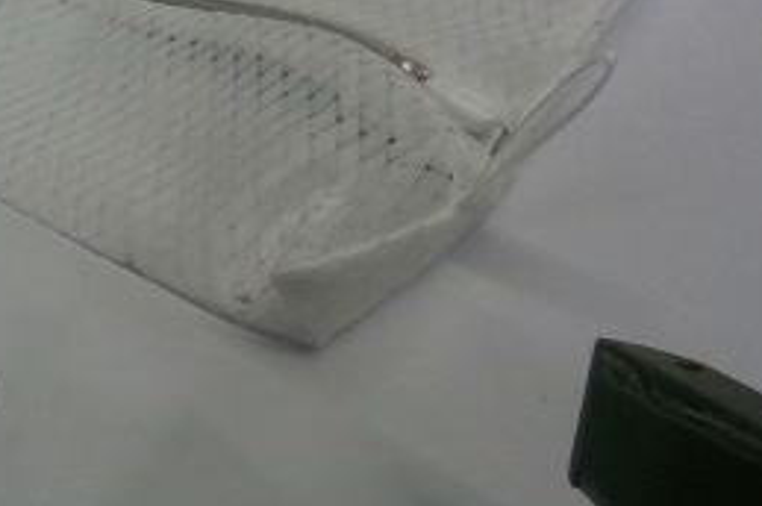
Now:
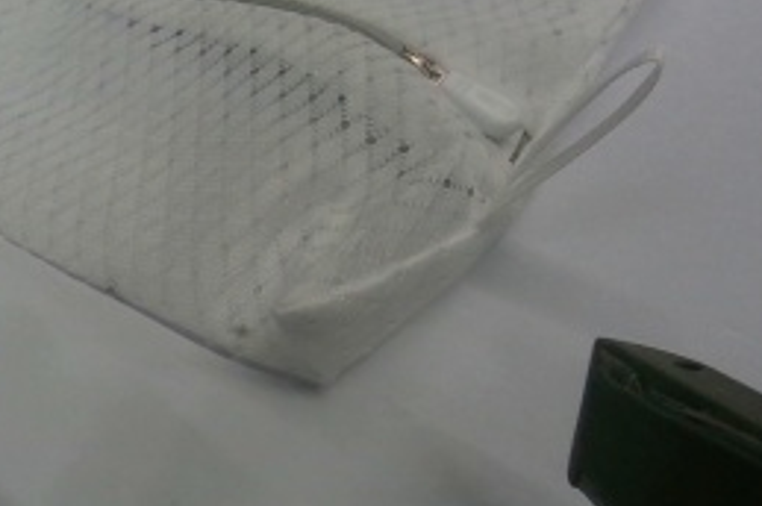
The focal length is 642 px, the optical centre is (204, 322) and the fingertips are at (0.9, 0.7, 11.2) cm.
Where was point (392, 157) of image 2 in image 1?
[382, 147]
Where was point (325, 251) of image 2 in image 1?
[319, 227]
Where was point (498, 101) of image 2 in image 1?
[479, 101]
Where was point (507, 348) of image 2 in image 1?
[488, 321]
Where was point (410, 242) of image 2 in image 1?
[394, 218]
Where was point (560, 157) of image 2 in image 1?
[528, 144]
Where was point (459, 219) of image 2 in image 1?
[439, 200]
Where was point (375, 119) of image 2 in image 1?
[366, 114]
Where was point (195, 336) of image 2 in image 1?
[203, 304]
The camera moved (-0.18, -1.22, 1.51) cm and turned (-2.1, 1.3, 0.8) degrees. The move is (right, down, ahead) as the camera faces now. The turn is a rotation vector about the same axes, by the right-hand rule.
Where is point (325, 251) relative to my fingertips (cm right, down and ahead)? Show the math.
In image 1: (319, 227)
Lens distortion: small
With the camera's turn undone = (319, 227) rotated by (2.1, -1.3, -0.8) degrees = (303, 202)
Disparity in y = 202 − 251 = -49 px
Pixels from centre = 202 − 322 = -120 px
Depth = (focal length × move down − pixels from centre × move ahead) ÷ disparity = (642 × (-1.22) − (-120) × 1.51) ÷ (-49) = (-783.24 − (-181.2)) ÷ (-49) = -602.04 ÷ (-49) = 12.3 cm
Right of the camera = (x − centre x) × depth ÷ focal length = (325 − 204) × 12.3 ÷ 642 = 2.3 cm
Down from the camera = (y − centre y) × depth ÷ focal length = (251 − 322) × 12.3 ÷ 642 = -1.4 cm
From the fingertips = (right, down, depth) − fingertips = (2.3, -1.4, 12.3) − (0.9, 0.7, 11.2) = (1.4, -2.1, 1.1) cm
If I closed now, would that point be between the fingertips? no
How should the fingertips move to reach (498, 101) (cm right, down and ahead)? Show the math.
In image 1: (479, 101)
Lens distortion: small
With the camera's turn undone = (479, 101) rotated by (2.1, -1.3, -0.8) degrees = (462, 73)
Disparity in x = 462 − 498 = -36 px
Pixels from centre = 462 − 204 = 258 px
Depth = (focal length × move right − pixels from centre × move ahead) ÷ disparity = (642 × (-0.18) − 258 × 1.51) ÷ (-36) = (-115.56 − 389.58) ÷ (-36) = -505.14 ÷ (-36) = 14.0 cm
Right of the camera = (x − centre x) × depth ÷ focal length = (498 − 204) × 14.0 ÷ 642 = 6.4 cm
Down from the camera = (y − centre y) × depth ÷ focal length = (101 − 322) × 14.0 ÷ 642 = -4.8 cm
From the fingertips = (right, down, depth) − fingertips = (6.4, -4.8, 14.0) − (0.9, 0.7, 11.2) = (5.5, -5.5, 2.8) cm
If I closed now, would that point be between the fingertips? no
